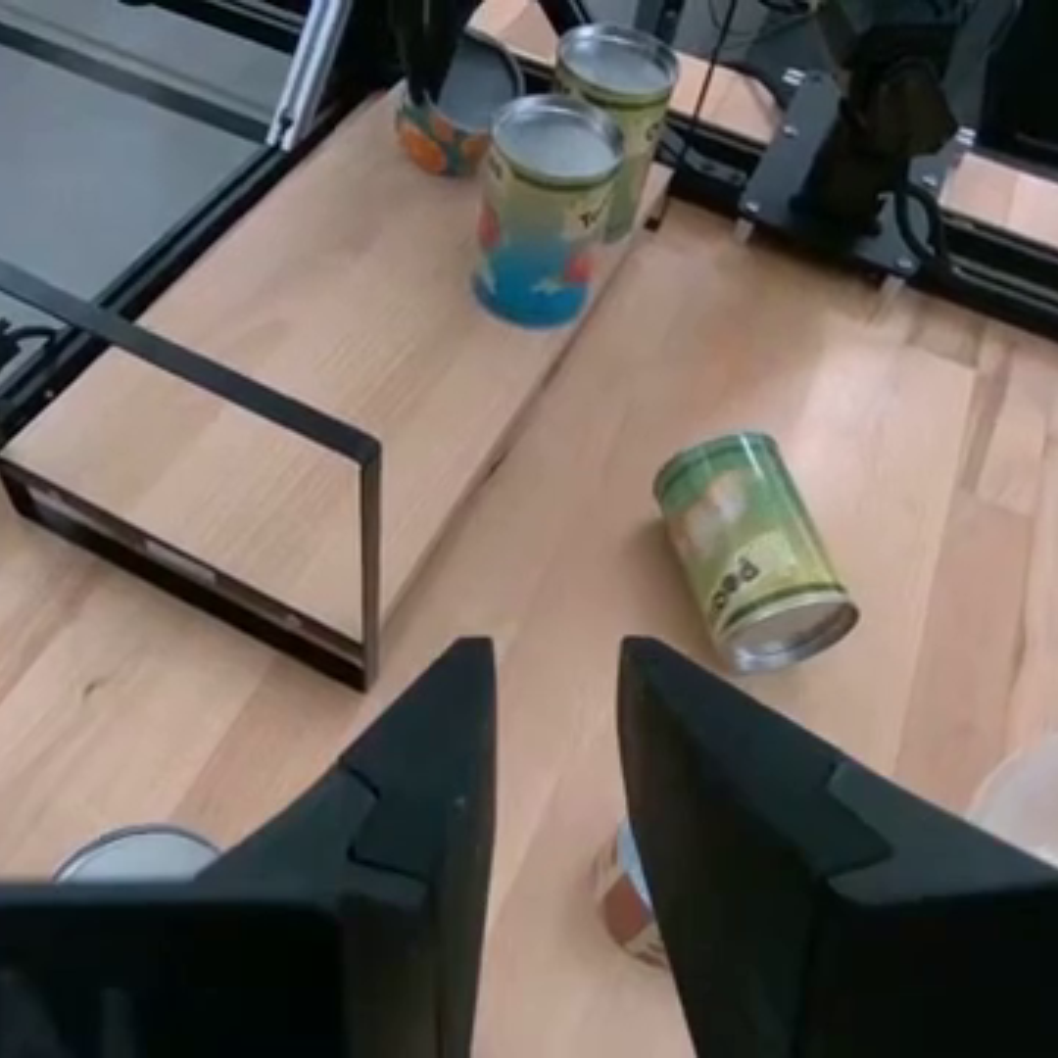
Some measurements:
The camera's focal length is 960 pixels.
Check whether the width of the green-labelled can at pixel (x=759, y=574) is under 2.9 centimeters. No.
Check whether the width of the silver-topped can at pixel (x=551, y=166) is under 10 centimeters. Yes.
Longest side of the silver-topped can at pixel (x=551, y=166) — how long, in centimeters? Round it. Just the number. 12
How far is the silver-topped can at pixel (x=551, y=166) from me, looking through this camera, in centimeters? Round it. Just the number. 45
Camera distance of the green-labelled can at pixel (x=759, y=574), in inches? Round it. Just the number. 16
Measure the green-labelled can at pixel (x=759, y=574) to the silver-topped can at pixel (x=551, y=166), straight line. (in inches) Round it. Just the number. 8
